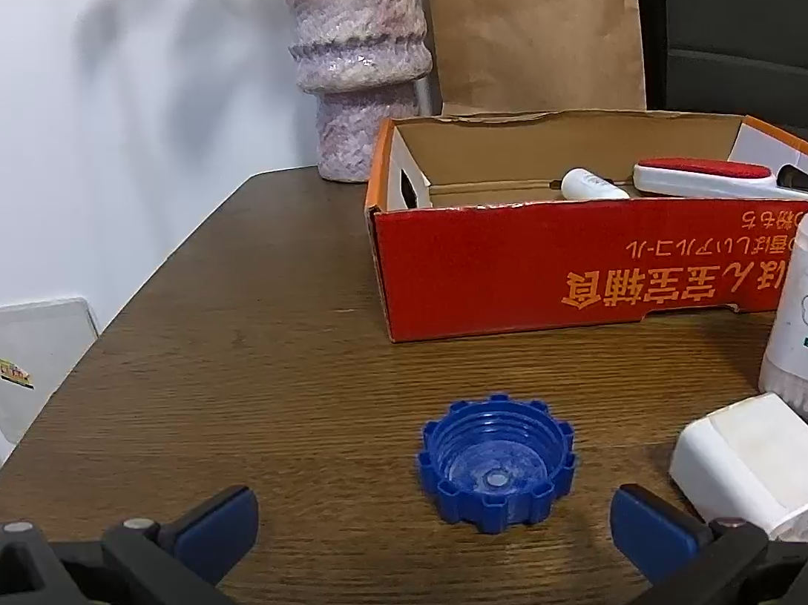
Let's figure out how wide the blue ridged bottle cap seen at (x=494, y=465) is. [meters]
0.052
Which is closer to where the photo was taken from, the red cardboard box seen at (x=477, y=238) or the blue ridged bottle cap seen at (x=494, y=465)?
blue ridged bottle cap
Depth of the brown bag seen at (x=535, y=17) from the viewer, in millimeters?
448
